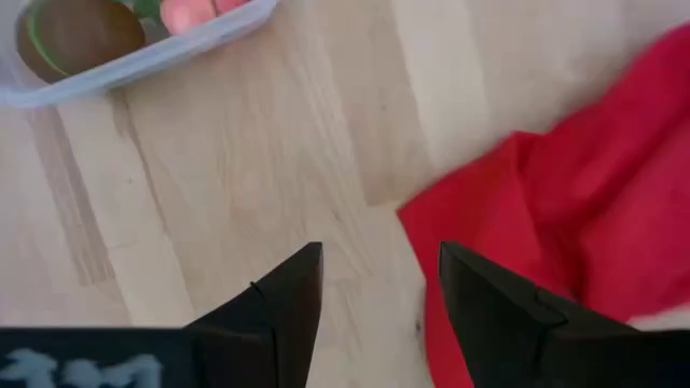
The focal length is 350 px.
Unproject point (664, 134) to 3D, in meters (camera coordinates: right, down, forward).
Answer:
(0.191, -0.037, 0.208)

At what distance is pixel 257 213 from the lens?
24.2cm

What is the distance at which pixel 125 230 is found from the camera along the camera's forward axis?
244mm

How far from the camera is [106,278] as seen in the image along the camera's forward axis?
248 millimetres

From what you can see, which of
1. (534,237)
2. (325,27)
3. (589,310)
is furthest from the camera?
(325,27)

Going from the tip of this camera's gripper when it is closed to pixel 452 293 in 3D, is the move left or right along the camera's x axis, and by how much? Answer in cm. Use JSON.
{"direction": "right", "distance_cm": 1.8}

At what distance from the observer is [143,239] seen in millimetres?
245

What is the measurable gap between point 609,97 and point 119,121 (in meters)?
0.314

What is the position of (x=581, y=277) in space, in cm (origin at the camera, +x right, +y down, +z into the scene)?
(14.3, 5.0, 21.2)

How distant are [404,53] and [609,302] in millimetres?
197

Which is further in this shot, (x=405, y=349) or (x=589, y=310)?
(x=405, y=349)

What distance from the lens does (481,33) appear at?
227 mm

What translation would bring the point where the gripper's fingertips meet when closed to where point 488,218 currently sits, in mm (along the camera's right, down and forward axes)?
(75, -5, 101)

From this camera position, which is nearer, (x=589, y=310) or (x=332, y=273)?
(x=589, y=310)

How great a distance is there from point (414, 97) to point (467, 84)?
1.41 inches

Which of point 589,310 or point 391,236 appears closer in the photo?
point 589,310

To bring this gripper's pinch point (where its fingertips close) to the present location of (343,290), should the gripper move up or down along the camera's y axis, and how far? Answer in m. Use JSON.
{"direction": "down", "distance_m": 0.048}

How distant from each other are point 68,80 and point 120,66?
0.091 ft

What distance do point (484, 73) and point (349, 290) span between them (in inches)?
6.81

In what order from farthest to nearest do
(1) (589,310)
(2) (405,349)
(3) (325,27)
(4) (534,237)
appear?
(2) (405,349), (3) (325,27), (4) (534,237), (1) (589,310)

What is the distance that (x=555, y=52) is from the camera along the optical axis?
0.228 metres

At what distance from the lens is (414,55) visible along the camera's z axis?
0.752 feet

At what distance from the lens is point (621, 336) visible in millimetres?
42

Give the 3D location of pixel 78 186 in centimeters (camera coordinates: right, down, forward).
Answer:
(-18.7, -0.7, 24.1)

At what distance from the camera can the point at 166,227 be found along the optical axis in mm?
244

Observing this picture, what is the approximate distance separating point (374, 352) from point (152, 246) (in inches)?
6.92

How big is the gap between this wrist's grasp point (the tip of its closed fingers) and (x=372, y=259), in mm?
138
